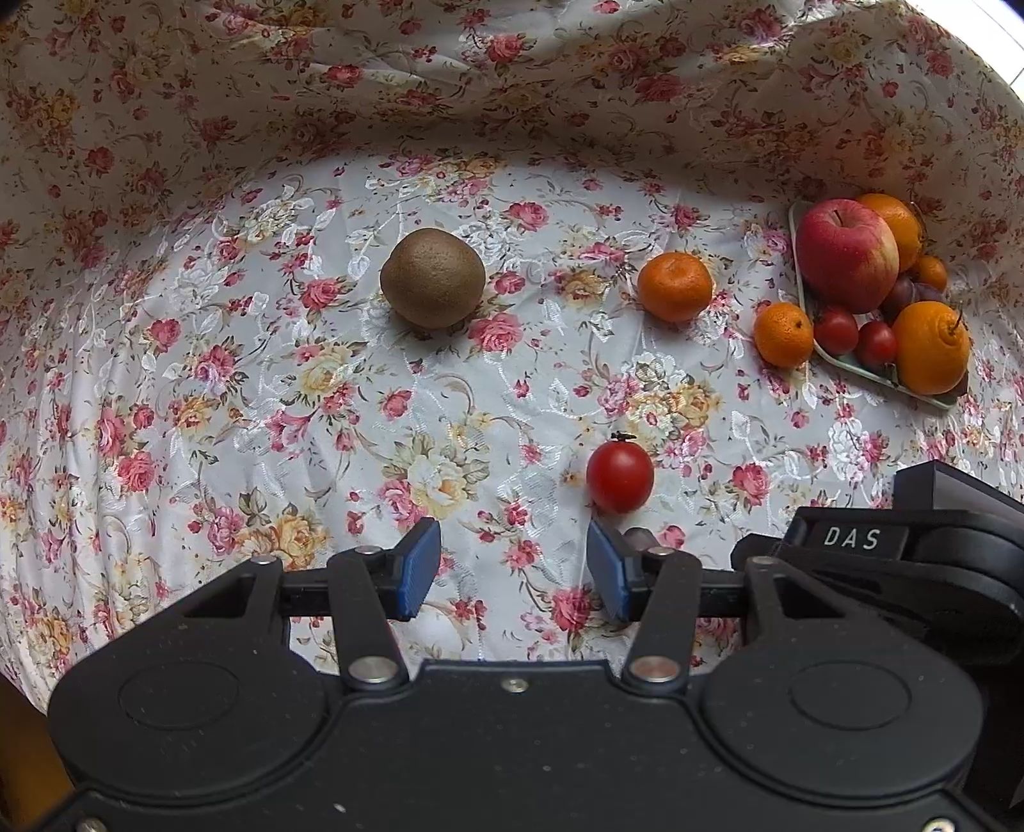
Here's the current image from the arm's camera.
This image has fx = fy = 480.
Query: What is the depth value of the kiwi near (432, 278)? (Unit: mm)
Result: about 223 mm
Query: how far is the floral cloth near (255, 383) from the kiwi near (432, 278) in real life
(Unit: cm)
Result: about 11.7 cm
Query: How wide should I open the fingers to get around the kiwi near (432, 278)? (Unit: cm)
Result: about 5.1 cm
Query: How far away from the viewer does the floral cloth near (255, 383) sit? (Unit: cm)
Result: about 23.9 cm
